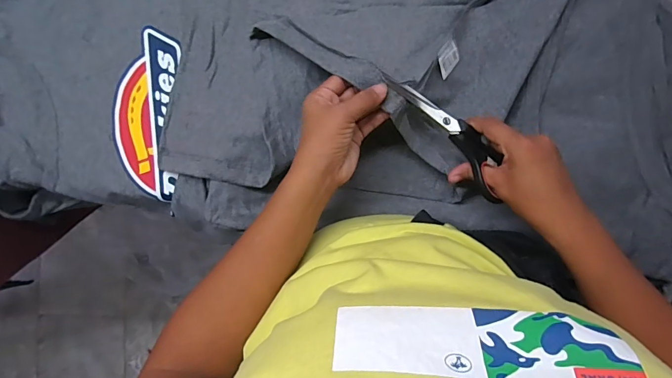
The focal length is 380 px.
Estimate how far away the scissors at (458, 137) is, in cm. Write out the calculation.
Opposite edges: (386, 75), (499, 203)
Real span across the line of sight ≈ 17.0 cm
Apparent span = √((499 - 386)² + (203 - 75)²) = 171 px
Depth = focal length × real span / apparent span = 380 × 17.0 / 171 = 37.8 cm
